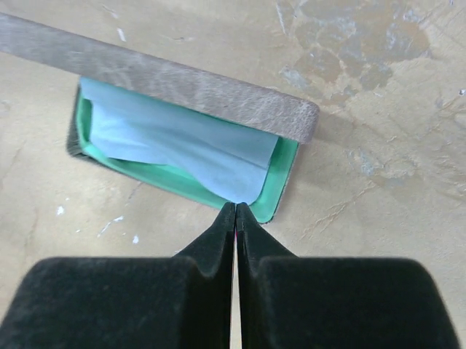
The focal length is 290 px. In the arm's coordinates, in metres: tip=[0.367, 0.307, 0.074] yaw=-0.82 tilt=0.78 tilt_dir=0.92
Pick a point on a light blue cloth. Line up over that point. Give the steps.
Light blue cloth: at (138, 127)
Spot straight below the gripper: (250, 190)
Offset right in the image ≈ -0.083 m
Offset up in the image ≈ 0.046 m
Image right, in the arm's axes = (cos(yaw), sin(yaw)) = (cos(-0.82), sin(-0.82)) = (0.682, -0.731)
Image up, in the arm's axes = (-sin(yaw), cos(yaw)) = (0.731, 0.682)
Move = offset right * image right + offset up * image up = -0.083 * (0.682, -0.731) + 0.046 * (0.731, 0.682) = (-0.023, 0.092) m
Target = tip + move = (0.367, 0.307) + (-0.023, 0.092) = (0.344, 0.399) m
Distance to move = sqrt((-0.023)^2 + 0.092^2) = 0.095 m
Lined up before moving (within 0.02 m)? 0.095 >= 0.02, so no
